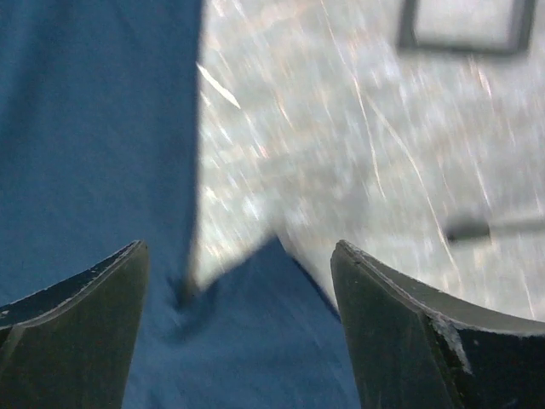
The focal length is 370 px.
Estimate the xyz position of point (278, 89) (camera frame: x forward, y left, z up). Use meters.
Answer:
(0.232, -0.004, 0.072)

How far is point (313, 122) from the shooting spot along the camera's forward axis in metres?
0.231

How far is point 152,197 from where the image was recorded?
235 millimetres

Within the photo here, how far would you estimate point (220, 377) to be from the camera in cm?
23.3

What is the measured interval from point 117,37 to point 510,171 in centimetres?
25.9

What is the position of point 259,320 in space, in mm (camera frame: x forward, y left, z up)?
(232, 9, -73)

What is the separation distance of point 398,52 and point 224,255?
0.538 feet

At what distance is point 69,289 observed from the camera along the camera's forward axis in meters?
0.089

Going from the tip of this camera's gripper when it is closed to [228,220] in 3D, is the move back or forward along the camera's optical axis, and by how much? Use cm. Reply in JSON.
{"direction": "forward", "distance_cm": 8.6}

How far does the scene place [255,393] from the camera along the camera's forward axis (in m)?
0.231

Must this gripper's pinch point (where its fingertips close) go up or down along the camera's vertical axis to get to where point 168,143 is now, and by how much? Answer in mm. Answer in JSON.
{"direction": "up", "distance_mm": 57}

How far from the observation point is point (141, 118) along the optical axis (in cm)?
23.5

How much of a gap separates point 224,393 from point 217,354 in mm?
25

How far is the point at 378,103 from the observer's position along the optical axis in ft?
0.753

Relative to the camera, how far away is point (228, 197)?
235 mm

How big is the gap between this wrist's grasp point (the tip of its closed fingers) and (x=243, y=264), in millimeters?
87

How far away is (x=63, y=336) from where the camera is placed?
0.075 metres

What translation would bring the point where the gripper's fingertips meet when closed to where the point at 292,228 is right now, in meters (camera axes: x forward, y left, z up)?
(0.084, -0.026, 0.002)

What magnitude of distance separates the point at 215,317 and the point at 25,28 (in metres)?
0.234

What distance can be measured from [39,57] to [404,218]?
10.33 inches

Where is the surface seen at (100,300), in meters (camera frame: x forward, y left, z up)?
(0.095, 0.046, -0.026)

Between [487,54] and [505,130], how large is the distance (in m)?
0.046
